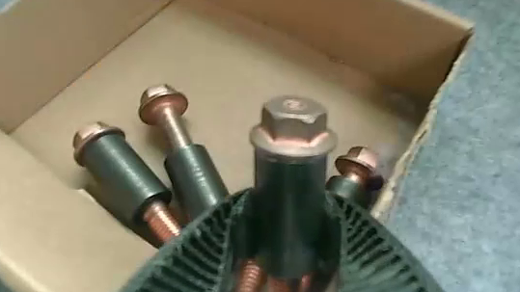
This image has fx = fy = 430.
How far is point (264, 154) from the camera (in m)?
0.100
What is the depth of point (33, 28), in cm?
17.5
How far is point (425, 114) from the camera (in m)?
0.200
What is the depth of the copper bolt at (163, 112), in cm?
18.7
